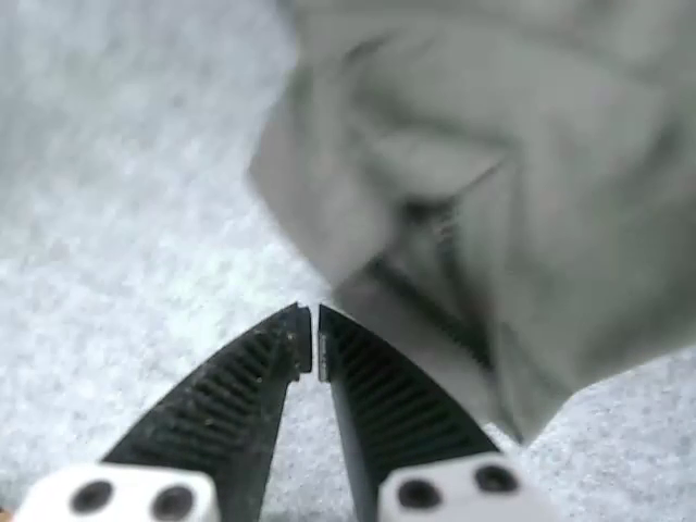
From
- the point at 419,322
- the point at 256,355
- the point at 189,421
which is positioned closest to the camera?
the point at 189,421

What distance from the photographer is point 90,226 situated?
0.437ft

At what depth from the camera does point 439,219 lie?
13.0 cm

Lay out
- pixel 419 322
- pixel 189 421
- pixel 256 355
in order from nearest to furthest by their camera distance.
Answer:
pixel 189 421, pixel 256 355, pixel 419 322

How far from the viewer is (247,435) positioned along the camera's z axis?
3.54 inches

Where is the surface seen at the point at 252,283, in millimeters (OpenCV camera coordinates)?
(-25, 8, 140)

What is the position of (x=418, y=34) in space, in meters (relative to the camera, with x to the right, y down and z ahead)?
(0.017, -0.050, 0.111)

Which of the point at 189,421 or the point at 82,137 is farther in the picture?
the point at 82,137

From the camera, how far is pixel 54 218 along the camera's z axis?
5.20 inches

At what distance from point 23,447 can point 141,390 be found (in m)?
0.057

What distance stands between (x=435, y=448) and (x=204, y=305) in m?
0.083

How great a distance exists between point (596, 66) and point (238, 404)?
0.108 metres

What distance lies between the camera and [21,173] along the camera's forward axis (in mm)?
126

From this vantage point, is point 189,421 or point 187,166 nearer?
point 189,421

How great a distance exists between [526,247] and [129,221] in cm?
10.7

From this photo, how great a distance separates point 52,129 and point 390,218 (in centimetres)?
8.6

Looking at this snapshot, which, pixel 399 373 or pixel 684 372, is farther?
pixel 684 372

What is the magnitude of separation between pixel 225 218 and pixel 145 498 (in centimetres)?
7.4

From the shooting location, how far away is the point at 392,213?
0.129 meters

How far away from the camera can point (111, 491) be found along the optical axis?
0.244 ft

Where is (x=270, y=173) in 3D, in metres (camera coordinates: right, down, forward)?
(-0.018, -0.021, 0.124)

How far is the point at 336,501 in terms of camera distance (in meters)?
0.184

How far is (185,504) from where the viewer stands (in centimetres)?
7.4
